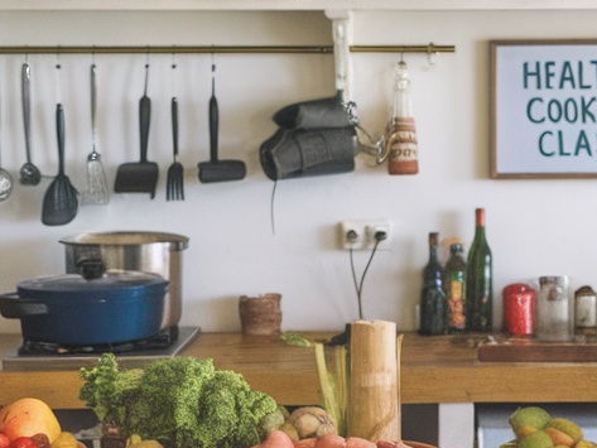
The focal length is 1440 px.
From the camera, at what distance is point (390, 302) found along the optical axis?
4.11 meters

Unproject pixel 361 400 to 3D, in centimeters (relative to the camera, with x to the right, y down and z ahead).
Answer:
(9, 24, 198)

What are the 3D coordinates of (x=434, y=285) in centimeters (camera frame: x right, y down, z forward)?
(38, 17, 400)

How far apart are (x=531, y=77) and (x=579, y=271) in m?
0.57

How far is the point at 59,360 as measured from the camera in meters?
3.52

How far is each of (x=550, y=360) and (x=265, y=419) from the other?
175cm

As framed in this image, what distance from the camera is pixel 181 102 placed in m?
4.14

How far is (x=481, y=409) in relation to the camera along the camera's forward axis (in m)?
3.54

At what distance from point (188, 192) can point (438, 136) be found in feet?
2.39

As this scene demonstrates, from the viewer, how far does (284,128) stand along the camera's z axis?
4.02 meters

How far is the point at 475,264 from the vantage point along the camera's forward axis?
4.03m

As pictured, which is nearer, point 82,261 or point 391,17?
point 82,261

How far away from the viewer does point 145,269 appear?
12.8 ft

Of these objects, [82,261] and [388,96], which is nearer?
[82,261]

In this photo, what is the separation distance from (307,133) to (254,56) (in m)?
0.29

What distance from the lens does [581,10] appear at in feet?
13.0

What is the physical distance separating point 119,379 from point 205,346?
6.15 ft

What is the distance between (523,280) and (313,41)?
90 cm

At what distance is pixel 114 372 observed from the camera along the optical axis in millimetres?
2012

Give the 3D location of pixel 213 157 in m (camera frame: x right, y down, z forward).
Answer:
(-0.23, -0.19, 4.09)

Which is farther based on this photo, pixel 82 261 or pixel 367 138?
pixel 367 138
